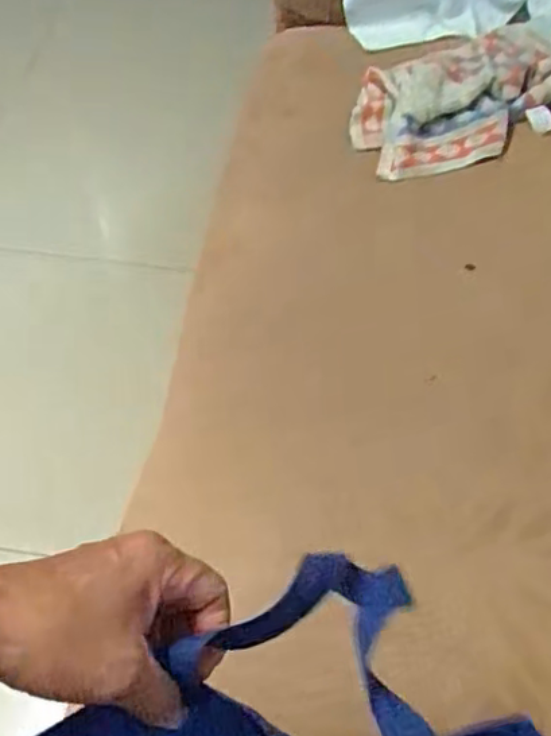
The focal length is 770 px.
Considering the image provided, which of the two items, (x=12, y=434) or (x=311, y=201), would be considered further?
(x=12, y=434)

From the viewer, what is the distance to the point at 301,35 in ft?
4.335

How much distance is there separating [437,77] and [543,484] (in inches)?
25.25

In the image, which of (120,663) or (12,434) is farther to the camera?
(12,434)

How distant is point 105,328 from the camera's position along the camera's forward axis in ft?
5.488

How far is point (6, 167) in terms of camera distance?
1679 millimetres

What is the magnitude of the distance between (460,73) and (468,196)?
0.726 ft

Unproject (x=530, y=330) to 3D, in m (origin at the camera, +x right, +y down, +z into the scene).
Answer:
(0.313, -0.045, 0.941)

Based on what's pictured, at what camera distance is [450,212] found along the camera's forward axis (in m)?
1.052

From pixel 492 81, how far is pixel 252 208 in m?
0.395

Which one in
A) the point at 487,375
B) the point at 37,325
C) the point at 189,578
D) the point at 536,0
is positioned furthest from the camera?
the point at 37,325

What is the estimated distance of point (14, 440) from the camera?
1.740 m

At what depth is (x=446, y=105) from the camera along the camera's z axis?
1.117m

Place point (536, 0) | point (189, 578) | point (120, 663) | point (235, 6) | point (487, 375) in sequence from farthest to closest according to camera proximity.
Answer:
point (235, 6) → point (536, 0) → point (487, 375) → point (189, 578) → point (120, 663)

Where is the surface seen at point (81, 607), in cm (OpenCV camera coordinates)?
(-8.3, 10.3, 32.6)

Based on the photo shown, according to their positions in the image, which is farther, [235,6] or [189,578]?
[235,6]

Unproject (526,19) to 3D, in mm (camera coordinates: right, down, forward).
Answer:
(400, -555, 1235)

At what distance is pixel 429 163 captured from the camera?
1.091 metres

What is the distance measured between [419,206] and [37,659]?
875mm

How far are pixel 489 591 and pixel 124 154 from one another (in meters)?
1.266

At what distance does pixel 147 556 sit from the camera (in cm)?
35.5

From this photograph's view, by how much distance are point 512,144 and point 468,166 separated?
8.0 cm

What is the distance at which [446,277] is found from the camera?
3.257ft
